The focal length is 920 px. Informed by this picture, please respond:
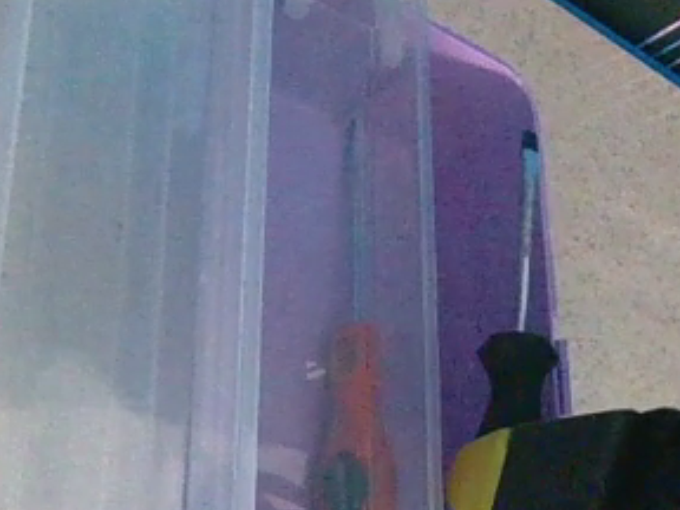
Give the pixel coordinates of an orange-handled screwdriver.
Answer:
[350, 485]

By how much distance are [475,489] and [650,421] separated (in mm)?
56

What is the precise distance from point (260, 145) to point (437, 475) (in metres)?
0.107

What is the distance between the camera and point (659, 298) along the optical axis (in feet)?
1.816

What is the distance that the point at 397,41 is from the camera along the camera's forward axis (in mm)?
332

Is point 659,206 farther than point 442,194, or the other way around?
point 659,206

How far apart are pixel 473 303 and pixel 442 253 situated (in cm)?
3.6

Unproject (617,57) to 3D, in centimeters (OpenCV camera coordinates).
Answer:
(18.1, -12.7, 60.7)

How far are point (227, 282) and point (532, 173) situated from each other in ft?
0.710

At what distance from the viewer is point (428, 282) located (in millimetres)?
281

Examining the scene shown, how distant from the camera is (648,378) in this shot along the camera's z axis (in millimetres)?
520

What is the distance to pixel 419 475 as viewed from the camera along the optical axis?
0.255m

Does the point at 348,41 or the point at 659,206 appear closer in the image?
the point at 348,41

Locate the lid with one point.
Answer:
(97,272)

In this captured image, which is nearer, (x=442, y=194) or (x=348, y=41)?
(x=348, y=41)

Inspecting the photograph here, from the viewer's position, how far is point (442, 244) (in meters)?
0.419

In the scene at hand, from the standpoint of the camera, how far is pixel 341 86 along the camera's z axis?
1.169 ft

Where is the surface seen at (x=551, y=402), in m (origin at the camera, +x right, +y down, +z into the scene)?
(0.079, 0.055, 0.337)

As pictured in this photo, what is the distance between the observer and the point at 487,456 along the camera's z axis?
0.268 metres
